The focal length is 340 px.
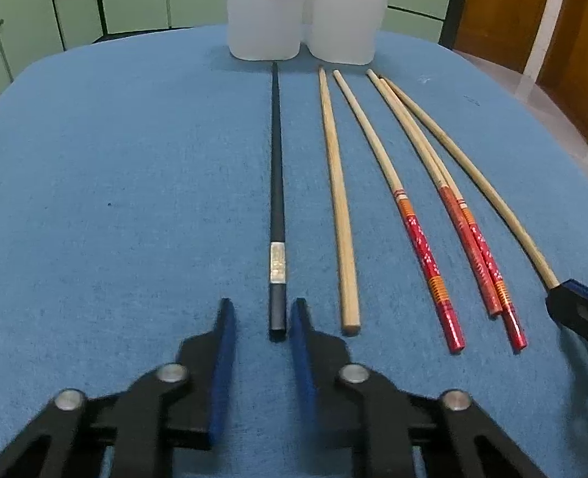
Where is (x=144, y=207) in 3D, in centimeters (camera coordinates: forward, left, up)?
(15.6, 7.4, 1.5)

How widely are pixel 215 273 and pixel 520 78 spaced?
2.844m

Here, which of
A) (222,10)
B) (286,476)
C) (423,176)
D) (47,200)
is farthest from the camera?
(222,10)

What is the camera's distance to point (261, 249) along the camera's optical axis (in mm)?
148

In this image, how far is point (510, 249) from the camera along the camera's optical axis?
0.162m

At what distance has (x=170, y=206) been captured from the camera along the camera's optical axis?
158 mm

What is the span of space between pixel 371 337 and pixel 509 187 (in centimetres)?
15.6

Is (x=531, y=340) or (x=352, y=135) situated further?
(x=352, y=135)

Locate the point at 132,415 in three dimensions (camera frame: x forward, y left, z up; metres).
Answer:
(0.060, 0.034, -0.039)

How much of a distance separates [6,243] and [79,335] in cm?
8.0

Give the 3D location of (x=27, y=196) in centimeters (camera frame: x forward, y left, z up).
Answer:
(15.4, 15.7, 2.5)

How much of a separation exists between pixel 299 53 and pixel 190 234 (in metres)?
0.238

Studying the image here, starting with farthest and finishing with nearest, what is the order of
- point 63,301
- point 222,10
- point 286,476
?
point 222,10, point 63,301, point 286,476

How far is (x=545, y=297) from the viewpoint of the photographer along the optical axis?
14.4 centimetres

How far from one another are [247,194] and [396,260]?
0.079 meters

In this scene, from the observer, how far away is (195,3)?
1.521 m

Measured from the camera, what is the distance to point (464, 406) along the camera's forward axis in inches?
2.53

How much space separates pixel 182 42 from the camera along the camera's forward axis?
11.92 inches

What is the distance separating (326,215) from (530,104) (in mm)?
2244

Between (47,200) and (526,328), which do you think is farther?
(47,200)

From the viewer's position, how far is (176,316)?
0.406ft

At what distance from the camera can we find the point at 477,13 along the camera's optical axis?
1.789m

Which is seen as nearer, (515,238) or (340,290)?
(340,290)
